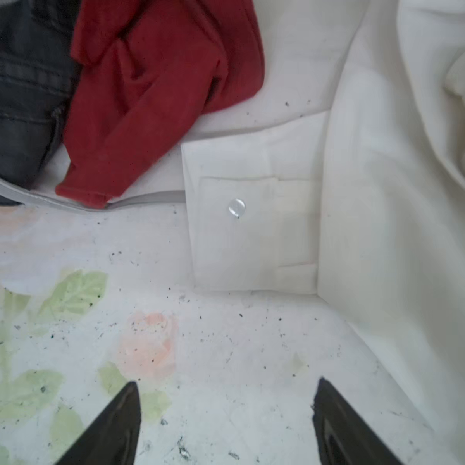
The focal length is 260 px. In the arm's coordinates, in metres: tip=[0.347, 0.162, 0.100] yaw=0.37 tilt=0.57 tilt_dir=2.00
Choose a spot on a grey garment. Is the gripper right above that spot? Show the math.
Grey garment: pixel (19, 73)
Going straight down, the gripper lands at: (230, 336)
Offset right in the image: about -0.119 m
Offset up in the image: about 0.148 m
Image right, in the arm's axes = (cos(yaw), sin(yaw)) = (cos(0.37), sin(0.37)) = (0.932, 0.362)
Image up, in the arm's axes = (-sin(yaw), cos(yaw)) = (-0.362, 0.932)
Move = offset right * image right + offset up * image up = -0.119 * (0.932, 0.362) + 0.148 * (-0.362, 0.932) = (-0.164, 0.095) m
New position = tip + move = (0.347, 0.162) + (-0.164, 0.095) = (0.183, 0.257) m
Distance to move = sqrt((-0.164)^2 + 0.095^2) = 0.190 m
Lined up (within 0.02 m)? 0.190 >= 0.02, so no
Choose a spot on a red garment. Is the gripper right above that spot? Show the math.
Red garment: pixel (171, 57)
Going straight down, the gripper lands at: (230, 336)
Offset right in the image: about -0.036 m
Offset up in the image: about 0.172 m
Image right, in the arm's axes = (cos(yaw), sin(yaw)) = (cos(0.37), sin(0.37)) = (0.932, 0.362)
Image up, in the arm's axes = (-sin(yaw), cos(yaw)) = (-0.362, 0.932)
Move = offset right * image right + offset up * image up = -0.036 * (0.932, 0.362) + 0.172 * (-0.362, 0.932) = (-0.096, 0.147) m
New position = tip + move = (0.347, 0.162) + (-0.096, 0.147) = (0.251, 0.309) m
Distance to move = sqrt((-0.096)^2 + 0.147^2) = 0.176 m
Lined up (within 0.02 m)? 0.176 >= 0.02, so no
